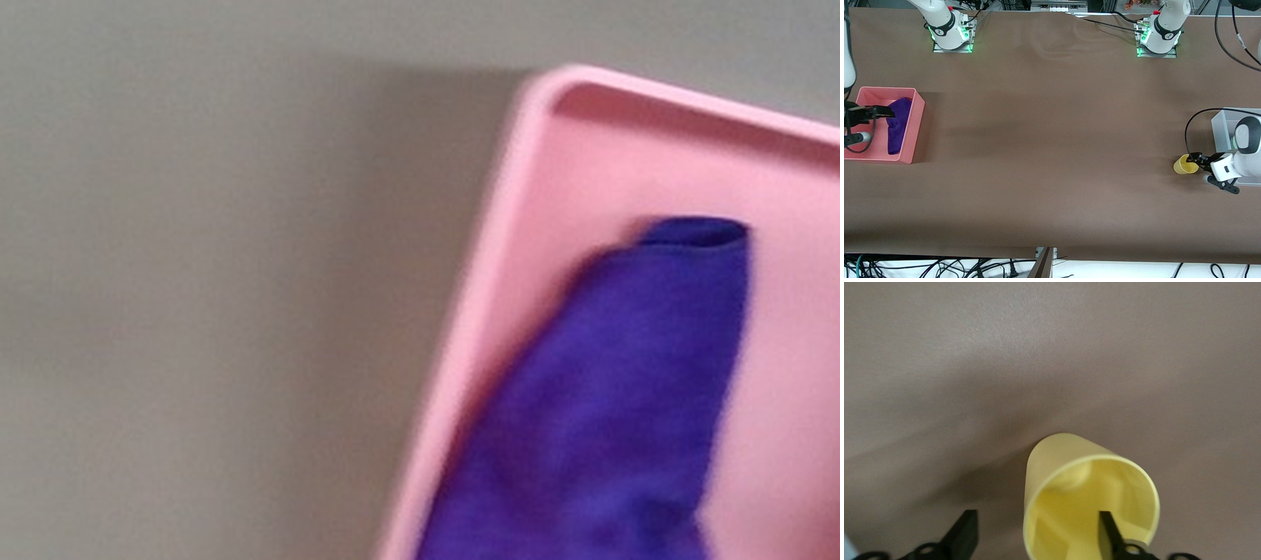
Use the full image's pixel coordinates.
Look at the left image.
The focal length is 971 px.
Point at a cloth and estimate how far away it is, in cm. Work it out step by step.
Location: (588, 524)
Edges: (448, 466), (706, 488)
Apparent span = √((706 − 448)² + (488 − 466)²) = 259 px
Actual span ≈ 10.9 cm
Depth = focal length × actual span / apparent span = 971 × 10.9 / 259 = 40.9 cm
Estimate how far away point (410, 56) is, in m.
0.372
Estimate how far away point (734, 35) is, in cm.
35.7
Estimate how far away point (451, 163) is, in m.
0.388
